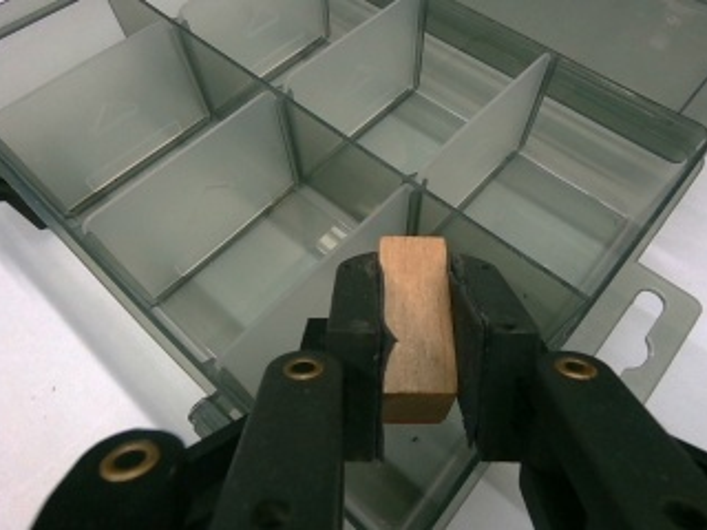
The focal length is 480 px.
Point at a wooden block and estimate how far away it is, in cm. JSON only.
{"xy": [420, 378], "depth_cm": 8.0}
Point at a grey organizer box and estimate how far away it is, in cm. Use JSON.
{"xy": [226, 138], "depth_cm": 12.7}
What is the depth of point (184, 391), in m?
0.133
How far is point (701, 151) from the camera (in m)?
0.122
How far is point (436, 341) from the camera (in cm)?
8.4
